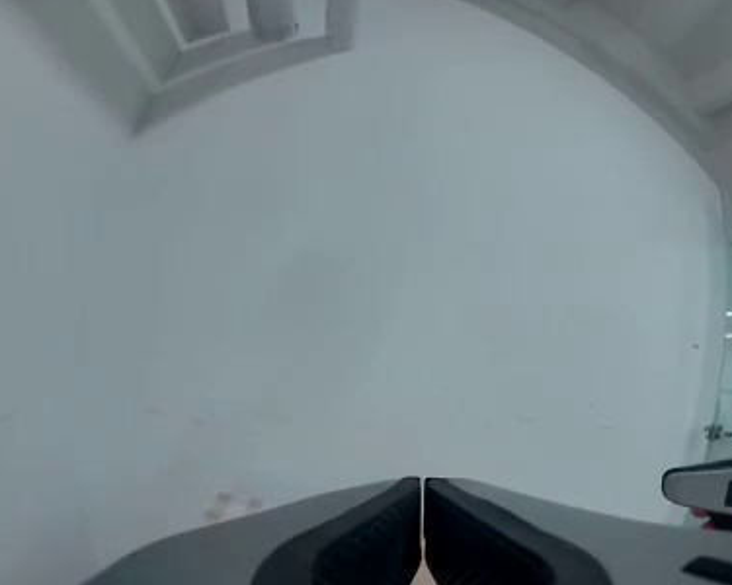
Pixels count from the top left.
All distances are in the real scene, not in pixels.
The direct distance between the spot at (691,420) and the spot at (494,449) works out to 1250 millimeters.
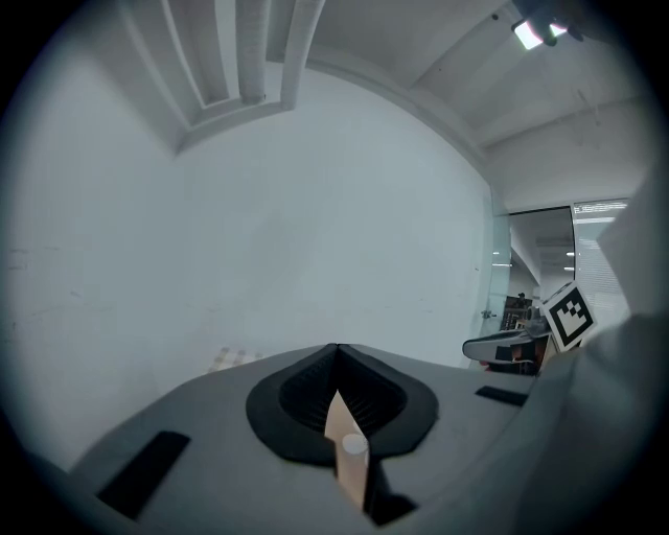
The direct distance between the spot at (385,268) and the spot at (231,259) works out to 756 millimeters.
